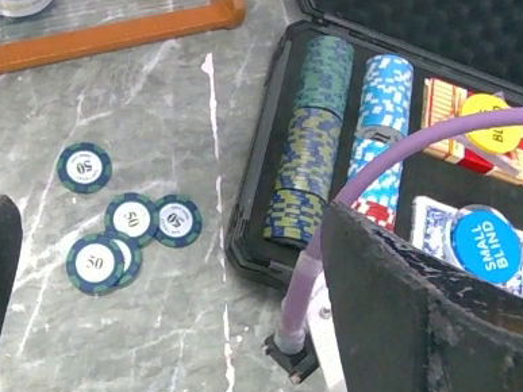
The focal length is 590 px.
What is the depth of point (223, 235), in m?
0.44
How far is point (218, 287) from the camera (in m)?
0.42
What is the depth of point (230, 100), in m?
0.49
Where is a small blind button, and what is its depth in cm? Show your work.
Pixel: (487, 243)
Edge pixels: (453, 227), (522, 261)
Size in the image = √((522 - 453)² + (261 - 227)²) = 77 px
Physical size ≈ 5.4 cm
Depth = focal length · physical size / size in the image = 590 · 5.4 / 77 = 41.4 cm
